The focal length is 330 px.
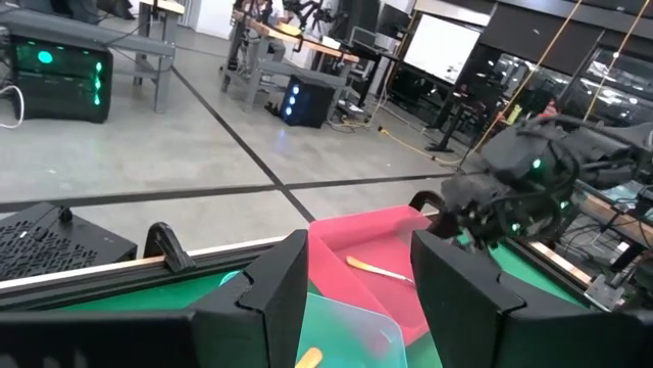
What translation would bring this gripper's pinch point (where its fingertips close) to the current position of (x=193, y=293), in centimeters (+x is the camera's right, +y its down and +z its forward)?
(-16.0, 9.8, 25.2)

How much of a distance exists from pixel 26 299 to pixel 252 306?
1.173 ft

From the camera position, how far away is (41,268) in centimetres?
61.5

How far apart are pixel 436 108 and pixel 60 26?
462.6cm

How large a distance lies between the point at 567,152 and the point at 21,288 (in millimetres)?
554

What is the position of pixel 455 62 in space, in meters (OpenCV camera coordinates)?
(1.890, -1.867, 4.941)

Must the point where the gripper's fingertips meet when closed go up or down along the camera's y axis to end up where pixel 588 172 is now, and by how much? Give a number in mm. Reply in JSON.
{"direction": "up", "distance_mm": 36}

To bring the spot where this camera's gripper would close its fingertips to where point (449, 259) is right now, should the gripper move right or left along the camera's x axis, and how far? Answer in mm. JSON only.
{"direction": "right", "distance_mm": 19}

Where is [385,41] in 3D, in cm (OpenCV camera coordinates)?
(59.7, -157.3, 355.5)

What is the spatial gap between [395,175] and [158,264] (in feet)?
9.495

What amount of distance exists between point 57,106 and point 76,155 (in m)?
0.434

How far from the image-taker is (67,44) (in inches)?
70.65

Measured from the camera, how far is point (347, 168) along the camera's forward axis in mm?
2869

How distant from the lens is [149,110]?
2462mm

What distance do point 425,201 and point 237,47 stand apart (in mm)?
3159

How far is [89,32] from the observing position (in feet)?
6.354

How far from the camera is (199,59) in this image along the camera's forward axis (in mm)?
4117

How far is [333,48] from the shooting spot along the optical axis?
10.606 feet

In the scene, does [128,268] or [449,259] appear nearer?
[449,259]

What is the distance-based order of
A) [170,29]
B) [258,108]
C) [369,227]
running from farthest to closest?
[258,108], [170,29], [369,227]

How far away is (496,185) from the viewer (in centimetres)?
39.3

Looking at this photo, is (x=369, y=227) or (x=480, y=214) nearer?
(x=480, y=214)

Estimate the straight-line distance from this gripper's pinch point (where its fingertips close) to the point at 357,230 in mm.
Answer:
426

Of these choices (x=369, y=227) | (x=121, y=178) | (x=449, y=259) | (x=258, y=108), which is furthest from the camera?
(x=258, y=108)

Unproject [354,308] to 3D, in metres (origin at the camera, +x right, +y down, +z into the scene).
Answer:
(0.025, 0.123, 0.335)

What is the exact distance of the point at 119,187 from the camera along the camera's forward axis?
5.374 feet

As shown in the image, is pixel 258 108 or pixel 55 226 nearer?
pixel 55 226
